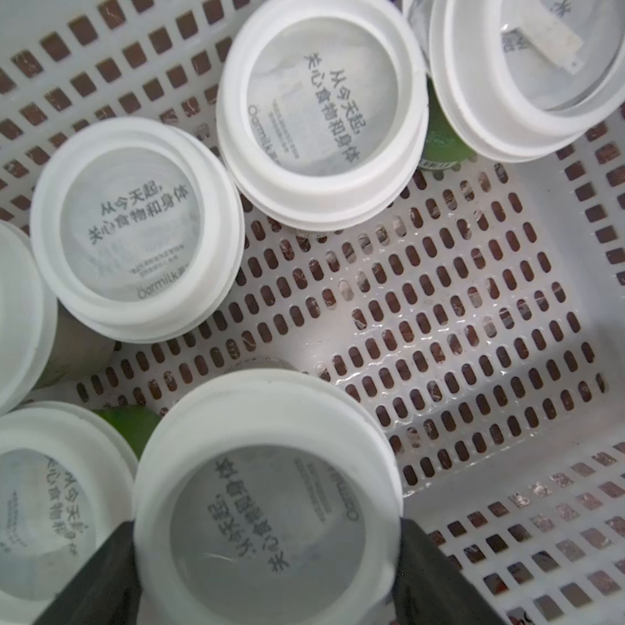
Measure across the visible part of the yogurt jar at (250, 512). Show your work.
Actual size ≈ 6.1 cm
Endpoints: (134, 512), (402, 512)
Size in the image = 402 − 134 = 268 px
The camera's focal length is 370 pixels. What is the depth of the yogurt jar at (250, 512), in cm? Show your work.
Distance from the camera = focal length × actual size ÷ size in the image = 370 × 6.1 ÷ 268 = 8.4 cm
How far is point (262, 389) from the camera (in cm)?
8.8
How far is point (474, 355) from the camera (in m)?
0.19
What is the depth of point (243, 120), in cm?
11.7
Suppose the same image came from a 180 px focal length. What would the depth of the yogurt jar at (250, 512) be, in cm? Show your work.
Distance from the camera = focal length × actual size ÷ size in the image = 180 × 6.1 ÷ 268 = 4.1 cm
